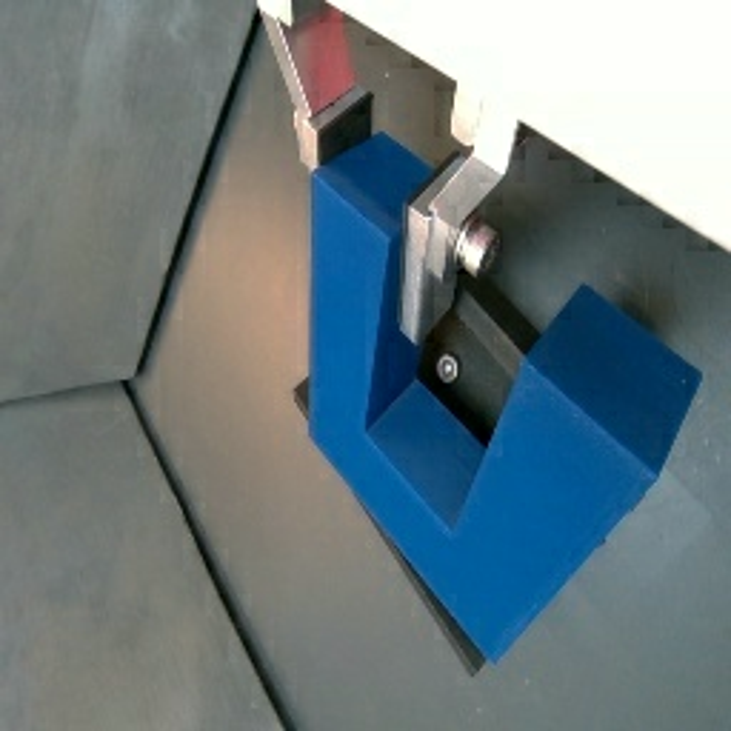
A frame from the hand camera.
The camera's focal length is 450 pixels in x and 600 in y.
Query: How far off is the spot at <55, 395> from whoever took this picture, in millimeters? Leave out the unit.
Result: 362
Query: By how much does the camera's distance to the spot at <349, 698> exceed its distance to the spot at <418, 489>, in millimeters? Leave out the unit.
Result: 99
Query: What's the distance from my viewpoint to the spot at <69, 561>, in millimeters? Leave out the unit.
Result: 312
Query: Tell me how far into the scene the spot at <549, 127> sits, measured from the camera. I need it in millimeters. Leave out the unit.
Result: 71
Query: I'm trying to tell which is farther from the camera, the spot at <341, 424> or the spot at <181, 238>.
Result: spot at <181, 238>
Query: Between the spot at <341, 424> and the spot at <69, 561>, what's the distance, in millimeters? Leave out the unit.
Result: 258
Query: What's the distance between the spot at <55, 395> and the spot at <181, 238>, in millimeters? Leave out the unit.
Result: 155
